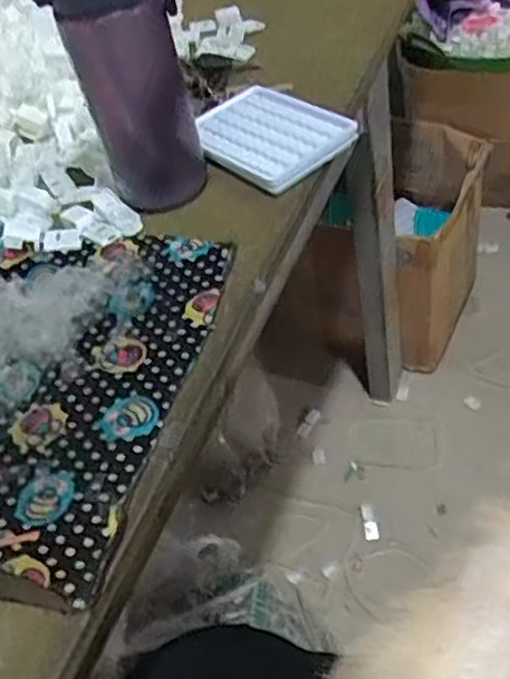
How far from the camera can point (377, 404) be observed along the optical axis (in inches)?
49.80

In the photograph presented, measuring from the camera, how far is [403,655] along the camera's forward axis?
283mm

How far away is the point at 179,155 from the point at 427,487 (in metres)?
0.767

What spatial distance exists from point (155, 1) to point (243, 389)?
68.5 cm

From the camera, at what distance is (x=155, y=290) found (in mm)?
495

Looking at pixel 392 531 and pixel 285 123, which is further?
pixel 392 531

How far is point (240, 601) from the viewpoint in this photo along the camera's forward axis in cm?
88.0

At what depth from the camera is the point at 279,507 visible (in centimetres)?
115.5

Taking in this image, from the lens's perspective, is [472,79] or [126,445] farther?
[472,79]

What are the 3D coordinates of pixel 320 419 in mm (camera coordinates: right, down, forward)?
(115, 141, 1246)

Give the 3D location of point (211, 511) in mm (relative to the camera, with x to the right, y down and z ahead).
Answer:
(-69, 275, 1148)

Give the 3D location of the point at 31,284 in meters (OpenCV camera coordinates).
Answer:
(-0.157, -0.038, 0.516)

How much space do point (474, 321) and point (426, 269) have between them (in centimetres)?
27.9

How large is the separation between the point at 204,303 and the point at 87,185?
18.7 cm

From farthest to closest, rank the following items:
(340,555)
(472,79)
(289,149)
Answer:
(472,79)
(340,555)
(289,149)

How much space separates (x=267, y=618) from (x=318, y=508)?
286 millimetres

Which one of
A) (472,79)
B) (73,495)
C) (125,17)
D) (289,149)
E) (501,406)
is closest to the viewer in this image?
(73,495)

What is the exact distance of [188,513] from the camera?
1149mm

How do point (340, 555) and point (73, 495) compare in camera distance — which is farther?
point (340, 555)

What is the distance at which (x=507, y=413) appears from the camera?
47.47 inches

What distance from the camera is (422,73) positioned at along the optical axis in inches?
58.32

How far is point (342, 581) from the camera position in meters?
1.062

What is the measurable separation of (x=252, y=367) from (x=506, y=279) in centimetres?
60.1
